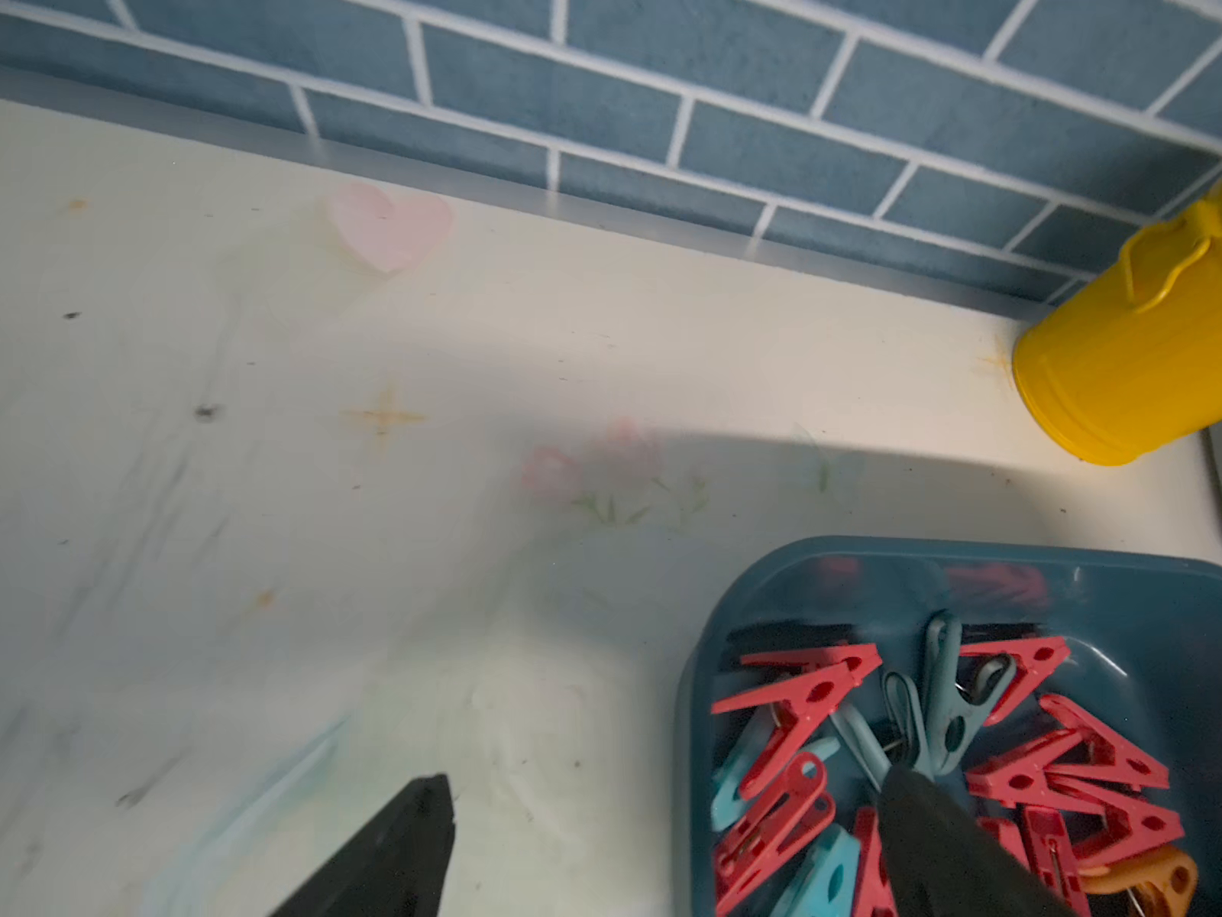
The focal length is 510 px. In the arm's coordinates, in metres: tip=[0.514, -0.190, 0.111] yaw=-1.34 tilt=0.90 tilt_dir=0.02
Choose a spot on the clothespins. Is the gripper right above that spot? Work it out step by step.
Clothespins: pixel (821, 714)
Where the gripper would land: (596, 749)
Error right in the image: about 0.078 m
Error up in the image: about 0.010 m
Image right, in the arm's axes = (cos(yaw), sin(yaw)) = (cos(-1.34), sin(-1.34)) = (0.229, -0.973)
Image up, in the arm's axes = (-sin(yaw), cos(yaw)) = (0.973, 0.229)
Move = error right * image right + error up * image up = 0.078 * (0.229, -0.973) + 0.010 * (0.973, 0.229) = (0.028, -0.074) m
Goal = tip + move = (0.514, -0.190) + (0.028, -0.074) = (0.542, -0.264) m
Length of the move = sqrt(0.028^2 + (-0.074)^2) = 0.079 m
Lined up (within 0.02 m)? 0.079 >= 0.02, so no
